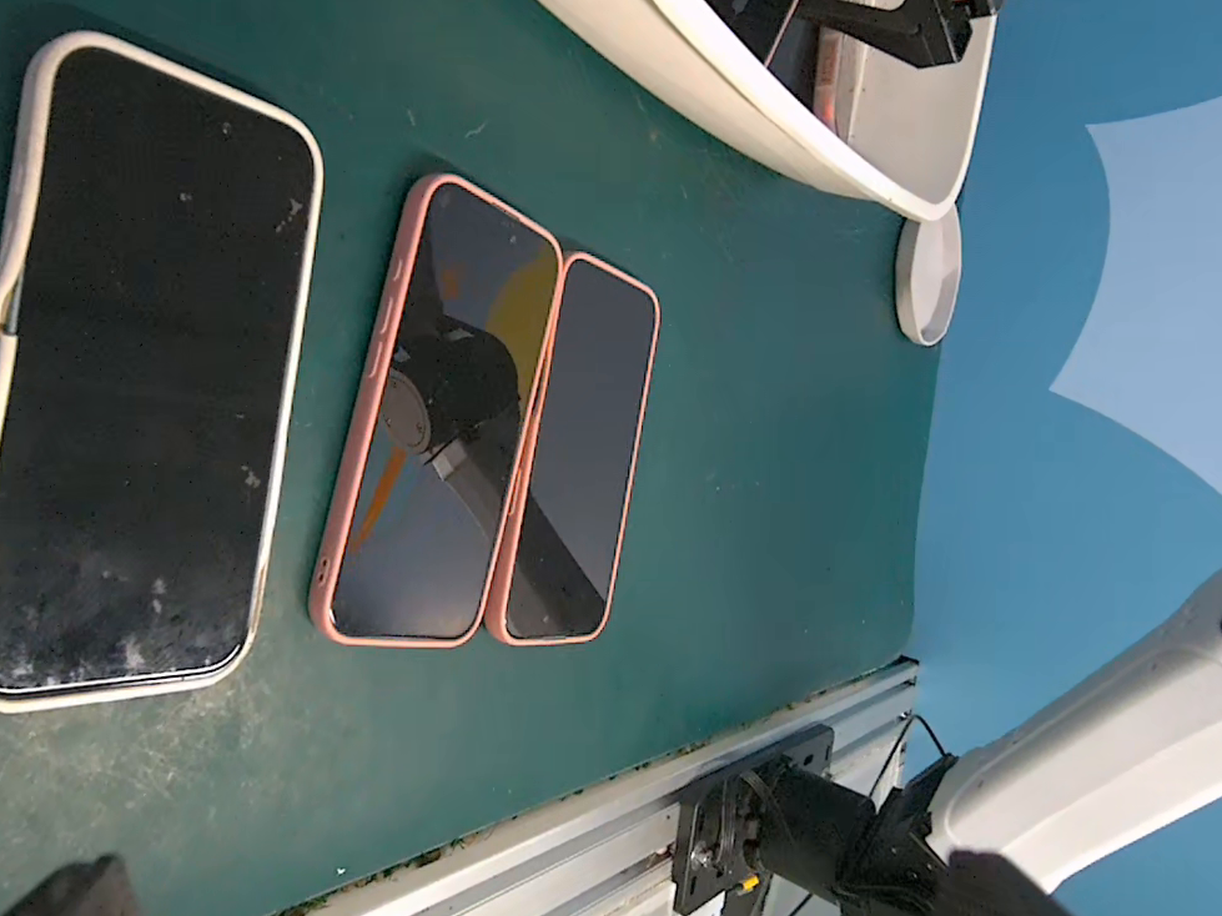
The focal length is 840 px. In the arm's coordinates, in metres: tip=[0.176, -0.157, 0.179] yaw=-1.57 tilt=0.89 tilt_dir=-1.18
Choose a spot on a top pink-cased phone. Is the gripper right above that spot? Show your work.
Top pink-cased phone: at (393, 568)
Going straight down, the gripper lands at: (35, 528)
Gap right in the image ~ 0.106 m
Gap up in the image ~ -0.041 m
Image right, in the arm's axes = (cos(yaw), sin(yaw)) = (cos(-1.57), sin(-1.57)) = (0.001, -1.000)
Image up, in the arm's axes = (-sin(yaw), cos(yaw)) = (1.000, 0.001)
Move = gap right * image right + gap up * image up = 0.106 * (0.001, -1.000) + (-0.041) * (1.000, 0.001) = (-0.041, -0.106) m
New position = tip + move = (0.176, -0.157) + (-0.041, -0.106) = (0.135, -0.263) m
Length of the move = sqrt((-0.041)**2 + (-0.106)**2) = 0.114 m
Lined up (within 0.02 m)? 0.114 >= 0.02, so no
